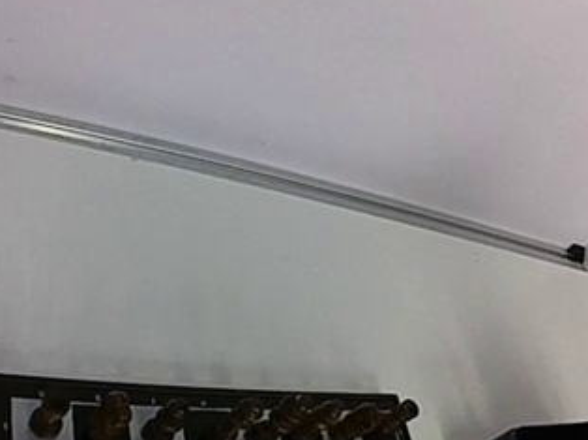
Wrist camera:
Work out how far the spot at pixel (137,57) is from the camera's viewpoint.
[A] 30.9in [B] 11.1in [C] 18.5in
[C]
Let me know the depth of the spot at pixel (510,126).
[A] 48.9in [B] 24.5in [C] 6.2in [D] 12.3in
[B]
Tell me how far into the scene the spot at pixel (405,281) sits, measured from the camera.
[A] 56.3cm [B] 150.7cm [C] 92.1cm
[A]
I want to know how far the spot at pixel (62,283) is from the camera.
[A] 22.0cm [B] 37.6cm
[B]
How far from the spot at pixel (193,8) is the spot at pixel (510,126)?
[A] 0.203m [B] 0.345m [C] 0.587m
[B]
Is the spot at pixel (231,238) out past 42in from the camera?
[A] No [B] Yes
[A]
